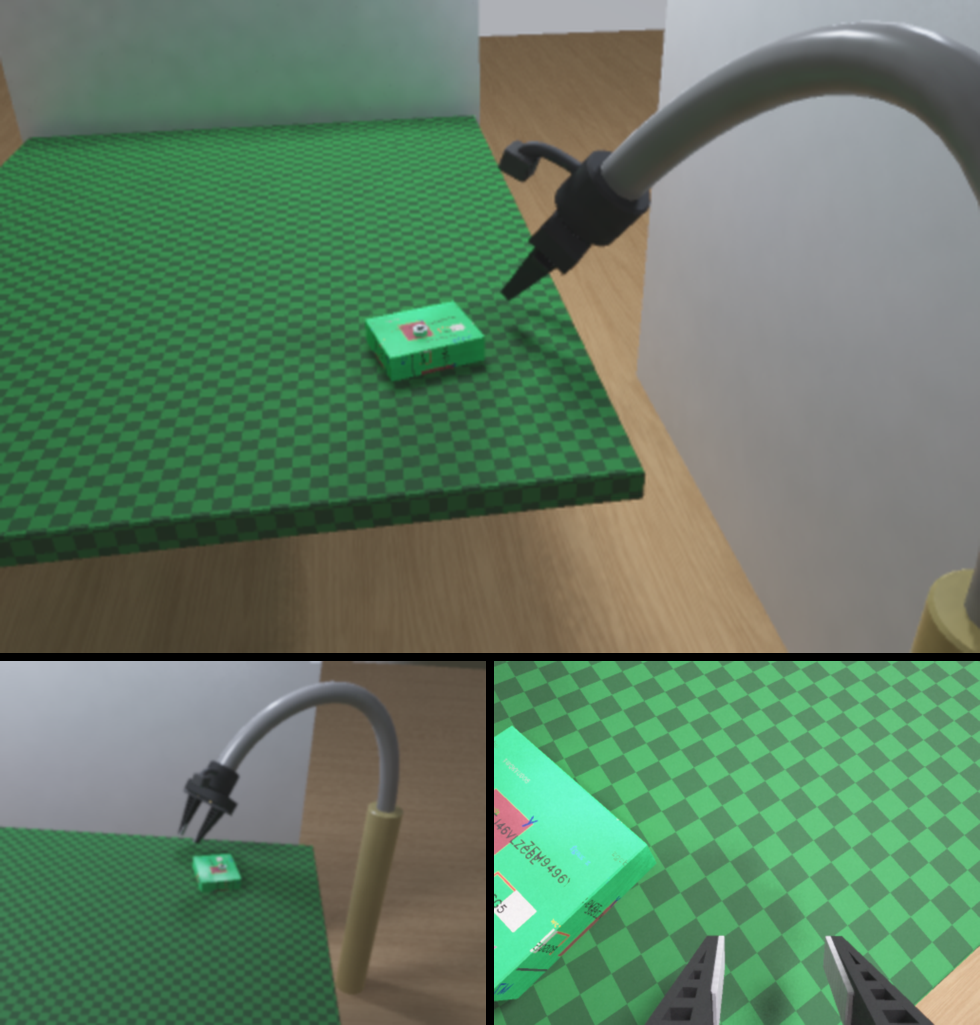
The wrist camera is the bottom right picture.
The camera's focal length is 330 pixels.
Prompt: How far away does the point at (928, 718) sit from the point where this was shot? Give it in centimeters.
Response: Around 21.7 centimeters.

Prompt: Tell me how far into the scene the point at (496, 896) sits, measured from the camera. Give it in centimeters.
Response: The point at (496, 896) sits about 13.2 centimeters away.

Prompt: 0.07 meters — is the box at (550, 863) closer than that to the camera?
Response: nope

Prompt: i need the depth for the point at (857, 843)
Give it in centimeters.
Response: Somewhere near 18.0 centimeters.

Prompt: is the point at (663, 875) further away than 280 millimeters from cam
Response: nope

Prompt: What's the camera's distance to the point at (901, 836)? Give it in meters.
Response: That's 0.183 meters.

